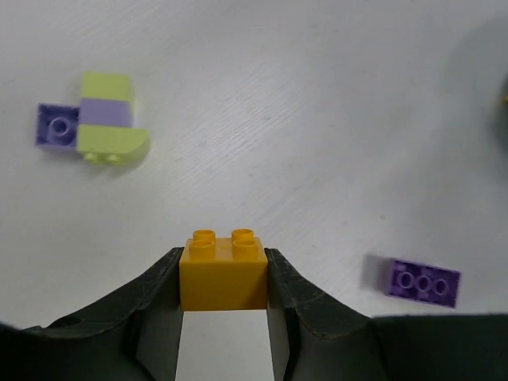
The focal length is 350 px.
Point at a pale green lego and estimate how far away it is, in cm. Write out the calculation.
Location: (98, 84)
Edge pixels: (106, 99), (111, 74)
Size in pixels = √((111 − 106)² + (99 − 74)²) = 25 px
Actual size ≈ 1.9 cm
Depth = focal length × actual size ÷ size in pixels = 350 × 1.9 ÷ 25 = 26.6 cm
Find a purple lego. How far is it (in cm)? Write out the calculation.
Location: (416, 281)
Edge pixels: (419, 301), (426, 265)
Size in pixels = √((426 − 419)² + (301 − 265)²) = 37 px
Actual size ≈ 3.1 cm
Depth = focal length × actual size ÷ size in pixels = 350 × 3.1 ÷ 37 = 29.3 cm
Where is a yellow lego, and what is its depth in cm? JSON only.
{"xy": [222, 270], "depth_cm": 12.5}
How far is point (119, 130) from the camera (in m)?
0.247
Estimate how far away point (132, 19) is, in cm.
28.3
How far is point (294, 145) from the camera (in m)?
0.296
